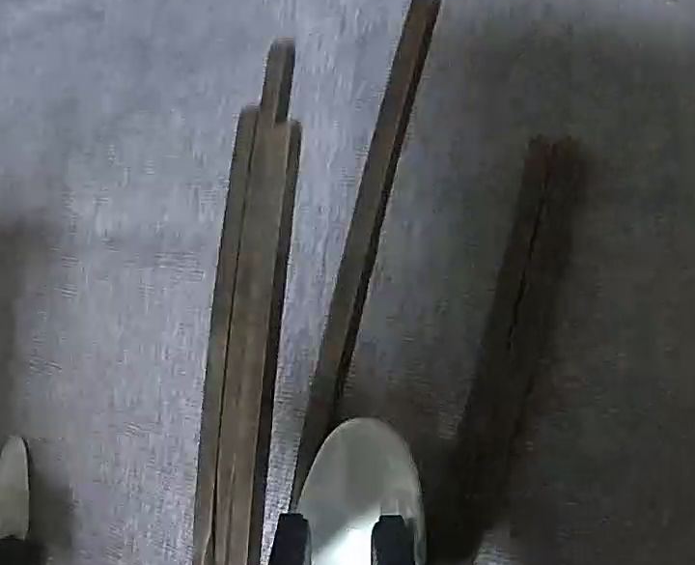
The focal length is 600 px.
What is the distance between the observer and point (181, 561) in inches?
4.98

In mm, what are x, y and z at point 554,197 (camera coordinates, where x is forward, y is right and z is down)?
(110, 40, -17)

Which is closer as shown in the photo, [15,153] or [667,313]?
[667,313]

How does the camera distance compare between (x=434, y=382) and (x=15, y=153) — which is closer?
(x=434, y=382)

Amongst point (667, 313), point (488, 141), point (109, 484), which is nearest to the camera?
point (667, 313)

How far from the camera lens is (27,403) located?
0.525 feet

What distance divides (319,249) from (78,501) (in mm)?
97

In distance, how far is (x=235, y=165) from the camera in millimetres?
143

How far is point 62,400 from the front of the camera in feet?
0.50

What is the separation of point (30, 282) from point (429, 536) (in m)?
0.14

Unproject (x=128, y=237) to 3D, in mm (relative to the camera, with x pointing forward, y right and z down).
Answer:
(154, -59, -14)

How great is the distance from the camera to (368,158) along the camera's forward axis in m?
0.13

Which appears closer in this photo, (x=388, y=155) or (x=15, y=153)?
(x=388, y=155)

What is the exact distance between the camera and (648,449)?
9.4cm

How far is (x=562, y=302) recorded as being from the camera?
0.347 feet

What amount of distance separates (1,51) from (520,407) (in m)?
0.25

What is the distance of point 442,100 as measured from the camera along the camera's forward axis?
0.12 m

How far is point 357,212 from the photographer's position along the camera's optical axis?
127 mm

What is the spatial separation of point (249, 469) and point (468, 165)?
0.260 feet

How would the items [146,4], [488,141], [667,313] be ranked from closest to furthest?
[667,313]
[488,141]
[146,4]

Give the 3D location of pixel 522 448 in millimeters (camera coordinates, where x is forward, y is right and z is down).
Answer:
(103, 33, 30)

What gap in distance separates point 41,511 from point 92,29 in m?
0.16

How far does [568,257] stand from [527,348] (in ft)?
0.06
